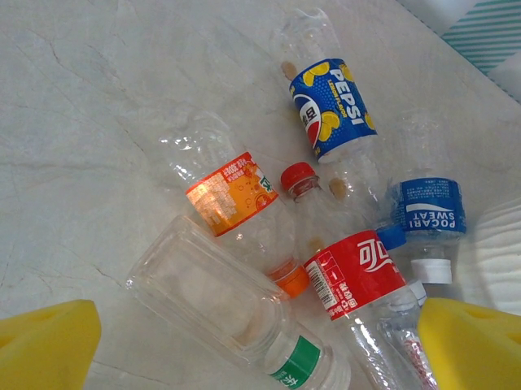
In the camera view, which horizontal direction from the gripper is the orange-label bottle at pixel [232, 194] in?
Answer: left
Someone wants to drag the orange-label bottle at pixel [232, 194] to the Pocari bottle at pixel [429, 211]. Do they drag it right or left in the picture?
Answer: right
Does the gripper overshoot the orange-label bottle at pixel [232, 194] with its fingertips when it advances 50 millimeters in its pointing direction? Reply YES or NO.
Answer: NO
